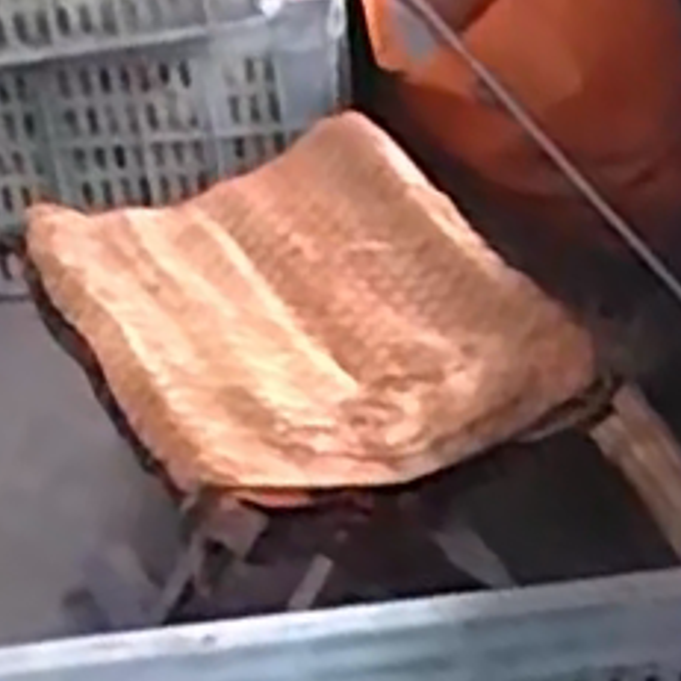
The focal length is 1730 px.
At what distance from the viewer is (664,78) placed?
142.8 centimetres

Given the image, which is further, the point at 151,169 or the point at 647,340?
the point at 151,169

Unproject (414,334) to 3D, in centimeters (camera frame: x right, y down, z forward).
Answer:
(4.2, -0.3, 98.5)

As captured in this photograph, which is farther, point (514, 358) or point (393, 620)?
point (514, 358)

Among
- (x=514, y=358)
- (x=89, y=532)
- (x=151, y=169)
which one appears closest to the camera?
(x=514, y=358)

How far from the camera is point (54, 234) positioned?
1096 mm

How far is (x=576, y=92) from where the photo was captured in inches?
57.42

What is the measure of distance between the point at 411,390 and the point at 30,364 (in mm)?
684

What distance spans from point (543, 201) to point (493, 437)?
0.56m

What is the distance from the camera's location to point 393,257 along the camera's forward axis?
105.2 centimetres

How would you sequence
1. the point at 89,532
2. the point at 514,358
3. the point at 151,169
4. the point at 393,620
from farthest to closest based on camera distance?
the point at 151,169 → the point at 89,532 → the point at 514,358 → the point at 393,620

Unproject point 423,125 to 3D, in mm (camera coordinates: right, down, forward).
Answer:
(73, -190, 1523)

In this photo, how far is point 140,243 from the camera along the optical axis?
1089mm

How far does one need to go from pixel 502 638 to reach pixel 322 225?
1.134 feet

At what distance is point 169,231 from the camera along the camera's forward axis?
110.0cm

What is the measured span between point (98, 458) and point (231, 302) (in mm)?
402

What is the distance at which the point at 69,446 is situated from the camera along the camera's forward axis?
142.6 centimetres

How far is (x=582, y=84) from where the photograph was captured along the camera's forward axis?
144.9 cm

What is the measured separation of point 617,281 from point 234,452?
1.902ft

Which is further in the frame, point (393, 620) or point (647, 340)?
point (647, 340)

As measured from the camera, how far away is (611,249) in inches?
55.37

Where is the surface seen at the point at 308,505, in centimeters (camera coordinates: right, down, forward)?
(-1.6, 8.5, 89.0)

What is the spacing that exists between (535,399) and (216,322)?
201mm
